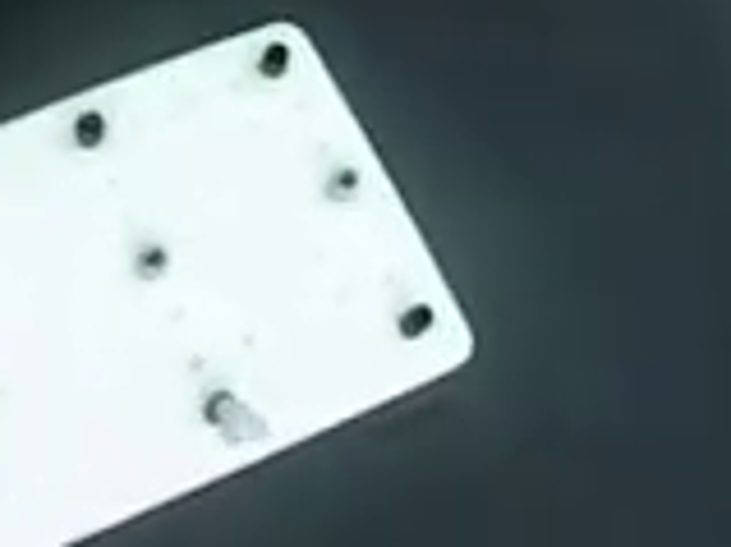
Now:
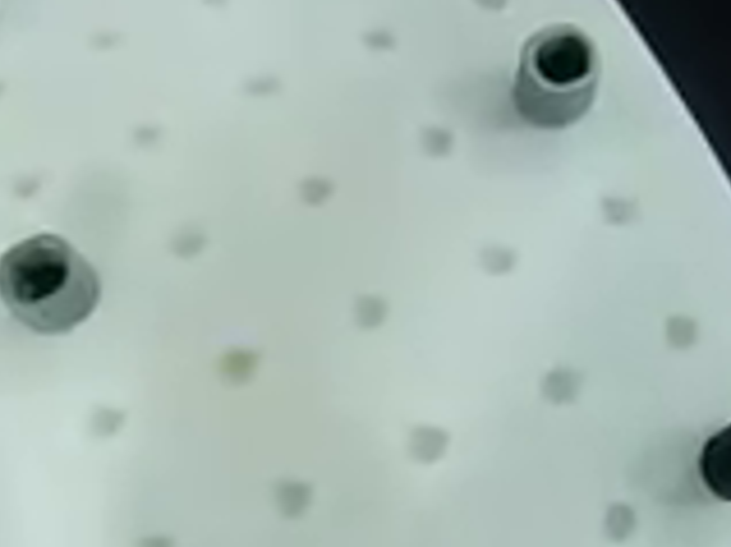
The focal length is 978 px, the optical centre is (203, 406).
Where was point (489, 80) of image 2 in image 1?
[318, 185]
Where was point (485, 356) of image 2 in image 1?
[317, 289]
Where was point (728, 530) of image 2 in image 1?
[411, 351]
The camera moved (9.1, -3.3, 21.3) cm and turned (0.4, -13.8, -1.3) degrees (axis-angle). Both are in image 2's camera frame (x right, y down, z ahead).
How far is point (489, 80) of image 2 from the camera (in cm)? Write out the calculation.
Match in image 1: (318, 185)
Lens distortion: too large to triangulate
Estimated depth ~ 13.8 cm
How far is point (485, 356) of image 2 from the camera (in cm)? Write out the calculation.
Match in image 1: (317, 289)
Lens distortion: too large to triangulate
Estimated depth ~ 13.0 cm
